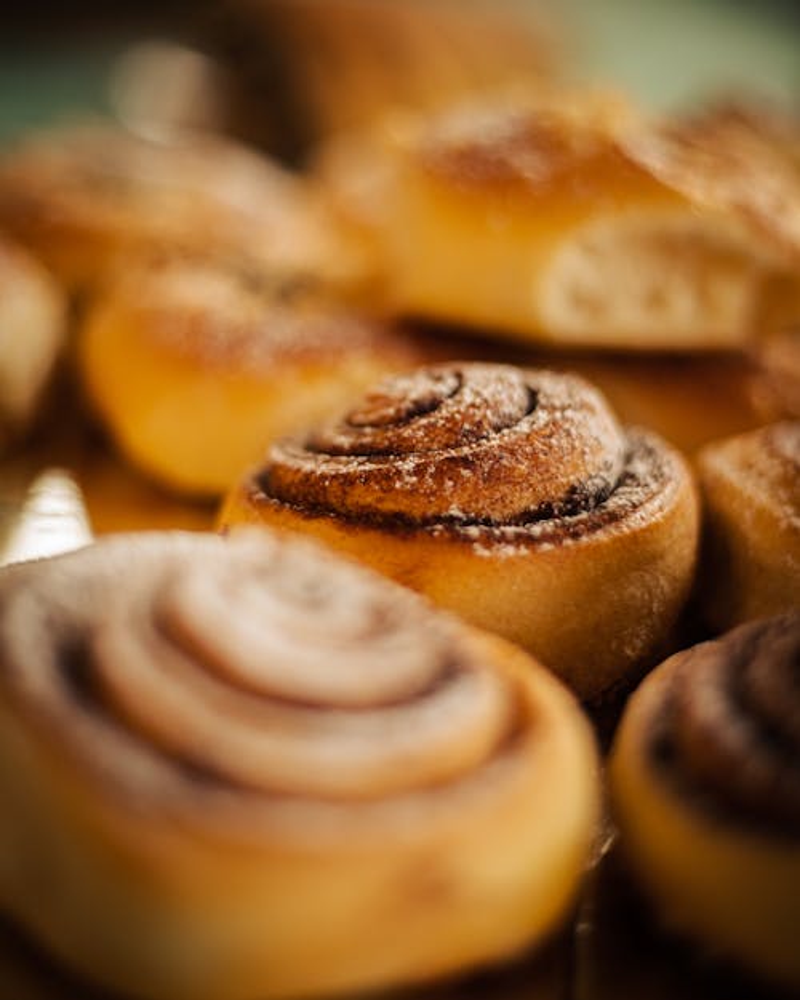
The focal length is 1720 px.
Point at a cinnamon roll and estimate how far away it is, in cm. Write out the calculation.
Location: (500, 511)
Endpoints: (285, 440), (692, 575)
Size in pixels = sqrt((692 - 285)^2 + (575 - 440)^2) = 429 px
Physical size ≈ 7.9 cm
Depth = focal length * physical size / size in pixels = 1720 * 7.9 / 429 = 31.7 cm
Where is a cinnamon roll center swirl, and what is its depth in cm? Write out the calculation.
Location: (456, 450)
Endpoints: (264, 472), (623, 434)
Size in pixels = sqrt((623 - 264)^2 + (472 - 434)^2) = 361 px
Physical size ≈ 6.8 cm
Depth = focal length * physical size / size in pixels = 1720 * 6.8 / 361 = 32.4 cm
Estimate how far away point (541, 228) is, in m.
0.402
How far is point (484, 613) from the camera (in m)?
0.307
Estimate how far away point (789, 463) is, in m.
0.342
